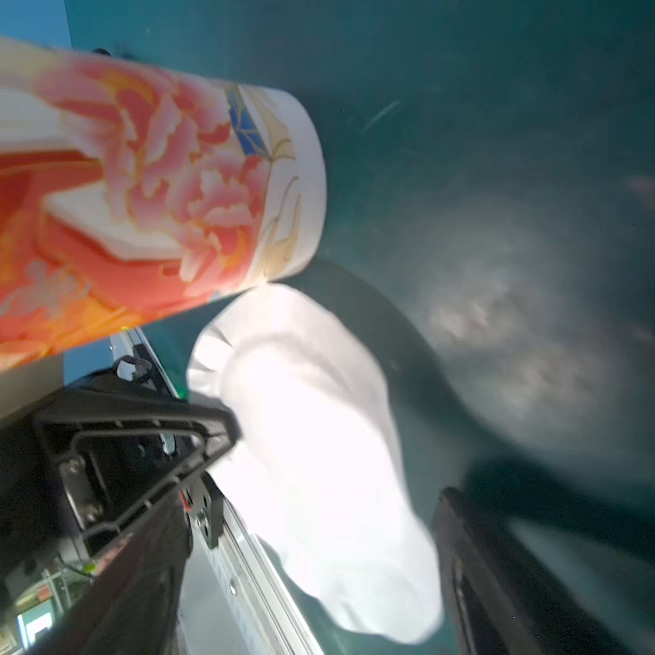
the sheet seen at (316, 424) lateral offset from jaws: 0.5cm right
TCP advance needed to reach the sheet seen at (316, 424): 4.1cm
